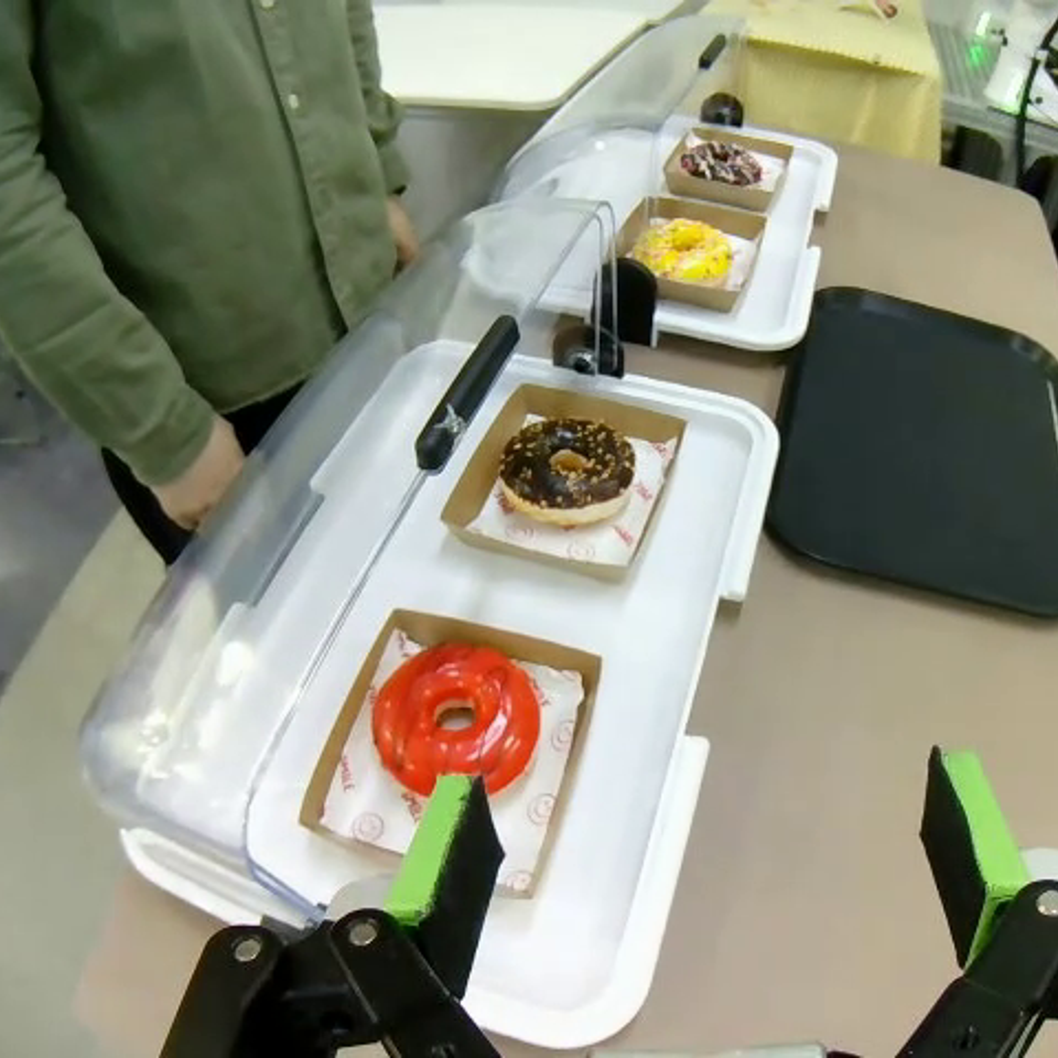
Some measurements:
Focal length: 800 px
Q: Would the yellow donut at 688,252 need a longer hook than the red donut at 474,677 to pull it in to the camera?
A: yes
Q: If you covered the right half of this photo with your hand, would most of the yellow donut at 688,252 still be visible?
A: no
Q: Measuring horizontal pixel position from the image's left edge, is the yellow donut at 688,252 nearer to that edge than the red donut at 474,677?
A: no
